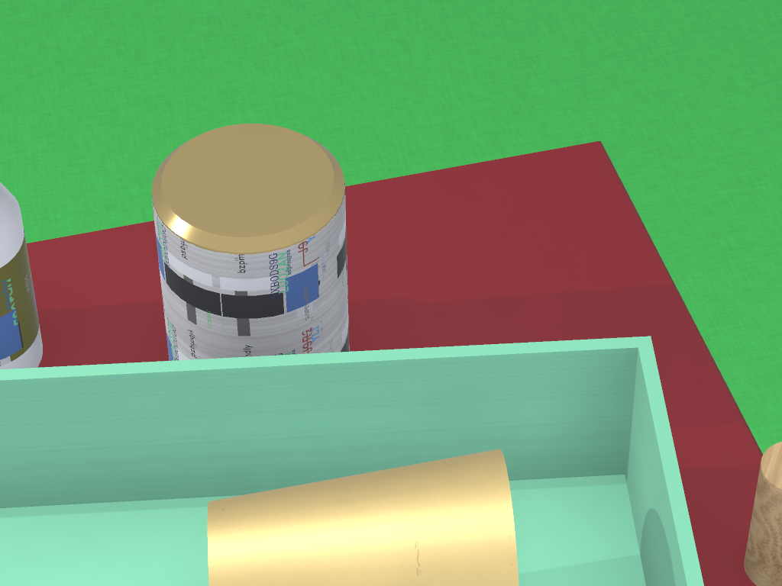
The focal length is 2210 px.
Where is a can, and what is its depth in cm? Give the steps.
Location: (252, 245)
Edge pixels: (244, 123), (256, 356)
Span in pixels = sqrt((256 - 244)^2 + (356 - 123)^2) = 233 px
Real span: about 9.1 cm
Depth = focal length * real span / span in pixels = 2210 * 9.1 / 233 = 86.3 cm
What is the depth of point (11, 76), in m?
2.544
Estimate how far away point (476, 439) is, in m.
0.857
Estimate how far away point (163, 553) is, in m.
0.850
